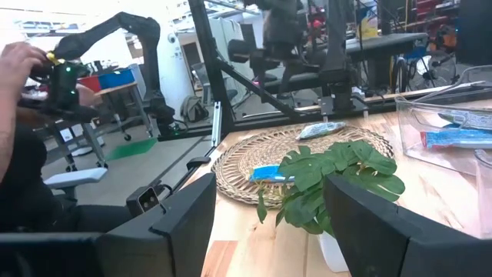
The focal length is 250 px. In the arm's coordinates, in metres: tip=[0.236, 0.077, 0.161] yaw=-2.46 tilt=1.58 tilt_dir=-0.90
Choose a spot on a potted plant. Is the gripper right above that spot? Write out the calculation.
Potted plant: at (350, 160)
Where the gripper would land: below the picture
Gap right in the picture ≈ 0.078 m
Gap up in the picture ≈ 0.118 m
Picture right, in the arm's axes = (cos(yaw), sin(yaw)) = (cos(-2.46), sin(-2.46)) = (-0.777, -0.630)
Picture up, in the arm's axes = (-sin(yaw), cos(yaw)) = (0.630, -0.777)
Move = gap right * picture right + gap up * picture up = 0.078 * (-0.777, -0.630) + 0.118 * (0.630, -0.777) = (0.014, -0.141) m
Target = tip + move = (0.236, 0.077) + (0.014, -0.141) = (0.250, -0.064) m
Distance to move = sqrt(0.014^2 + (-0.141)^2) = 0.142 m
Lined up (within 0.02 m)? 0.142 >= 0.02, so no
